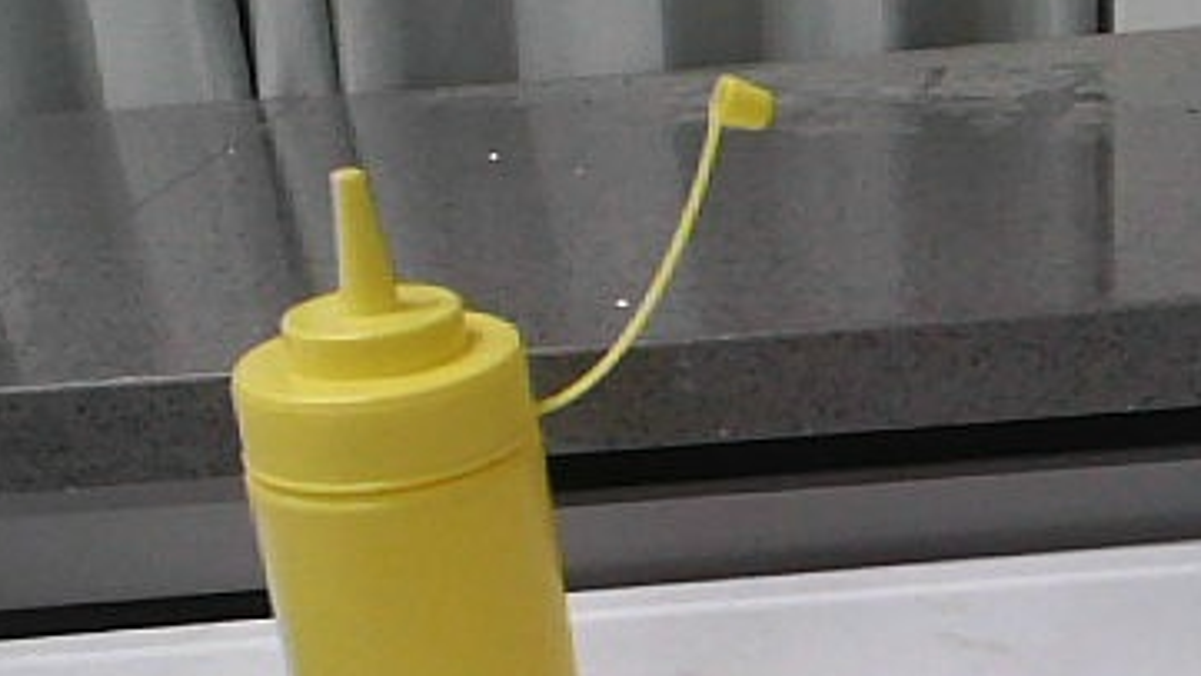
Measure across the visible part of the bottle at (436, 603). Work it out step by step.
Real size ~ 6.0 cm
Edge pixels: (280, 628), (559, 585)
Size in pixels = sqrt((559 - 280)**2 + (628 - 585)**2) = 282 px
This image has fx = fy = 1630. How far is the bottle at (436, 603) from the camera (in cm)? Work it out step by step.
Depth = focal length * real size / size in pixels = 1630 * 6.0 / 282 = 34.7 cm
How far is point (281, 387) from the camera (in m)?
0.33
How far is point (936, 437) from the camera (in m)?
0.61
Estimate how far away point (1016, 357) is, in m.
0.56
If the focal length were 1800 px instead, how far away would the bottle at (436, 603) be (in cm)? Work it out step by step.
Depth = focal length * real size / size in pixels = 1800 * 6.0 / 282 = 38.3 cm
